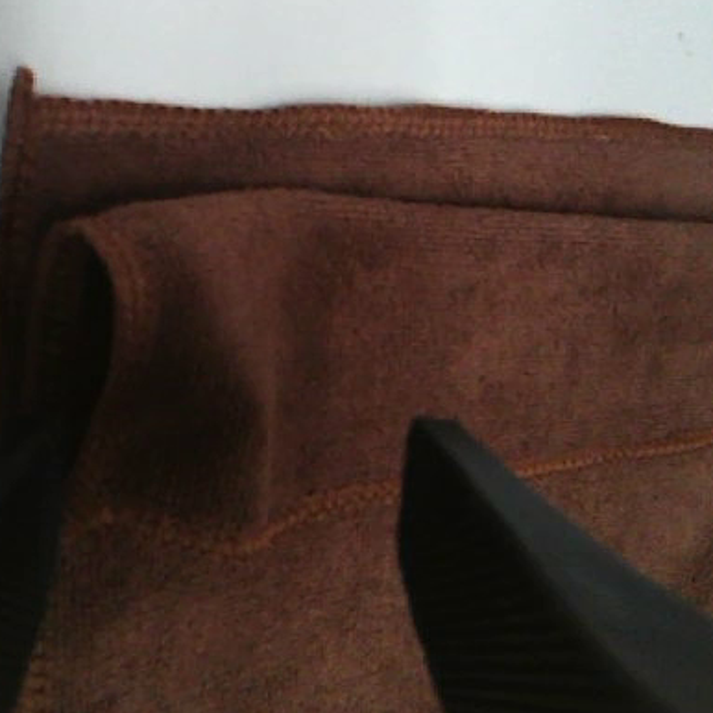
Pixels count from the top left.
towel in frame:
Yes
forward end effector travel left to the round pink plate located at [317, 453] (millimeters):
Not visible
